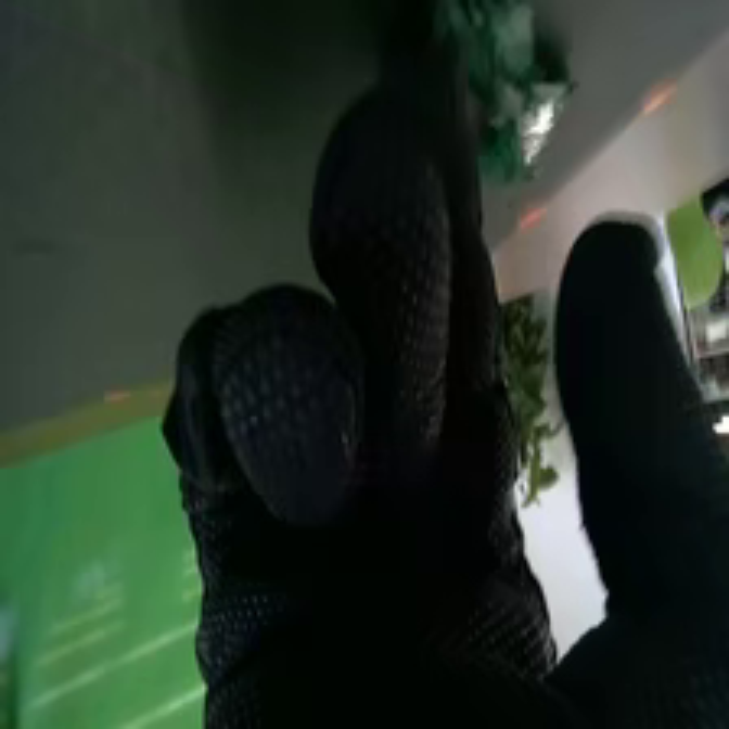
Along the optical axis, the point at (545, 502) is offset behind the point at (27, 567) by 67.1 inches.
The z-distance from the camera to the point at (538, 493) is 106.4 inches.
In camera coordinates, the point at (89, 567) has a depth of 43.1 inches.
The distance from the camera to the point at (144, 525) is 44.2 inches.
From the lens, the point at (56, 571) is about 42.7 inches away.
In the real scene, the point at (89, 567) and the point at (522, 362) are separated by 97.0 inches, point to point.
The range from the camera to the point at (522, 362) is 102.0 inches.
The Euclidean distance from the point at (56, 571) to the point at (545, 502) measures 111.9 inches.
